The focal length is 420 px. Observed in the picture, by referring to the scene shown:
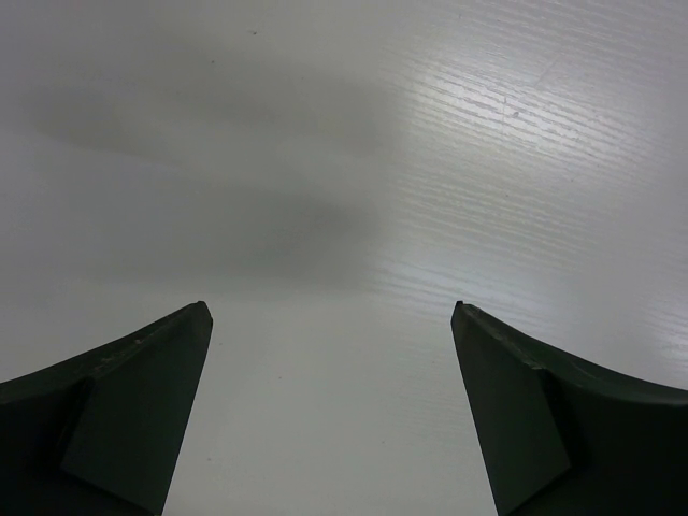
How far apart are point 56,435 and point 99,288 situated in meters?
0.17

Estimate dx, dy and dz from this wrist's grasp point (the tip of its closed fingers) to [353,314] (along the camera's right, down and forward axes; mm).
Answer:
(10, 12, 82)

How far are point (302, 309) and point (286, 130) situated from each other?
9.4cm

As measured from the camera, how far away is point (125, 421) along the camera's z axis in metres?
0.09

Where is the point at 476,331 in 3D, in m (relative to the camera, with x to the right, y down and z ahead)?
(0.037, 0.021, 0.119)

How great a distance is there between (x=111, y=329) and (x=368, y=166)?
168 millimetres

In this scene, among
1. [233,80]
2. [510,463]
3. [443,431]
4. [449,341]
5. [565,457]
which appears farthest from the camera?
[443,431]

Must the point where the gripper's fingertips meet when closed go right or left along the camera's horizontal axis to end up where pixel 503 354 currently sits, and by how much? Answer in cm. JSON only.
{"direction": "right", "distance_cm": 4.3}

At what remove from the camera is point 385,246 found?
21.4 centimetres

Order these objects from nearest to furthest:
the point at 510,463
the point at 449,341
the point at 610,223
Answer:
1. the point at 510,463
2. the point at 610,223
3. the point at 449,341

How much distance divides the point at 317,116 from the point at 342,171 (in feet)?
0.09

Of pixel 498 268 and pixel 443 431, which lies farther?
pixel 443 431

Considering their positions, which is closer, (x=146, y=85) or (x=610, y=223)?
(x=146, y=85)

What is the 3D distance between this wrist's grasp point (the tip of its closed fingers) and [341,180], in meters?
0.07

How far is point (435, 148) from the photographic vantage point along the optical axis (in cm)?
19.3

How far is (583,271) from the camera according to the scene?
0.22 metres

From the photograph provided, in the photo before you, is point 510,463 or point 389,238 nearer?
point 510,463

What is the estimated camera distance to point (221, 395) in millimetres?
254

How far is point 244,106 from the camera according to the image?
0.18 meters

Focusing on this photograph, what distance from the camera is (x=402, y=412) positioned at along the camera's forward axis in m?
0.26

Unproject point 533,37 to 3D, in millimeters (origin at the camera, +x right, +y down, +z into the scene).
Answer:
(77, -92, 173)

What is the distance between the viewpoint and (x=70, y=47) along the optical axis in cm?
17.3

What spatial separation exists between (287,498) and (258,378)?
0.11 meters

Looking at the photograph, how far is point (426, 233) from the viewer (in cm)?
21.1

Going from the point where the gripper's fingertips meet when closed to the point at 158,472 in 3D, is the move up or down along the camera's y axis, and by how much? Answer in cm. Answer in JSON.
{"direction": "down", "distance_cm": 3.7}

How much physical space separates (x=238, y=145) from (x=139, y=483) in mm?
139

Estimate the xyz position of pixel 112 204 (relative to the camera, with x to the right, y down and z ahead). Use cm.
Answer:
(-11.4, -2.6, 20.2)
